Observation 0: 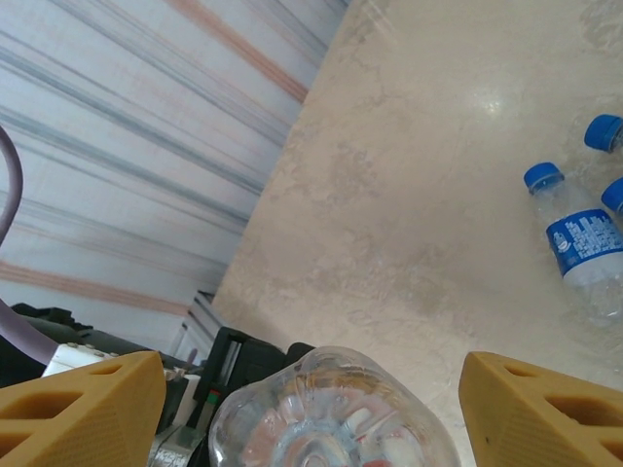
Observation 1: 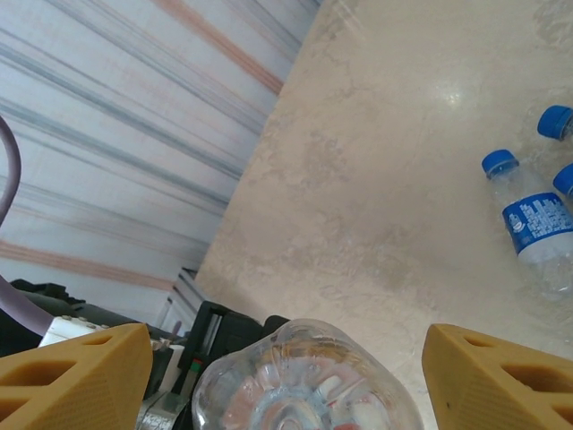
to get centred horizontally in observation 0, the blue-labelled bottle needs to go left.
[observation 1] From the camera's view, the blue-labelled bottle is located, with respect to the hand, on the right.
